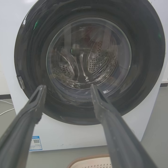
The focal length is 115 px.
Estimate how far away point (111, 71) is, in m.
0.473
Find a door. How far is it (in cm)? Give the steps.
Pixel: (146, 58)
Edges: (14, 62), (163, 62)
Apparent span = 163 - 14 = 149 px
Actual span: about 49.0 cm
Distance = focal length * actual span / apparent span = 115 * 49.0 / 149 = 37.8 cm
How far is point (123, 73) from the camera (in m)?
0.450
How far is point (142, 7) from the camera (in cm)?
30.6
